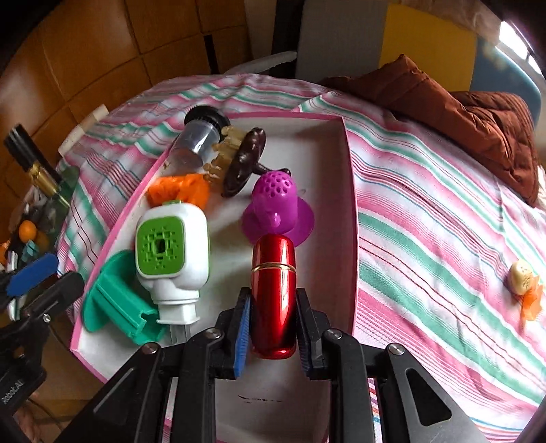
the shiny red tube z-depth: 10.5 cm.
required jaw opening for the shiny red tube: 2.3 cm.
measured depth of the pink-rimmed white tray: 13.9 cm.
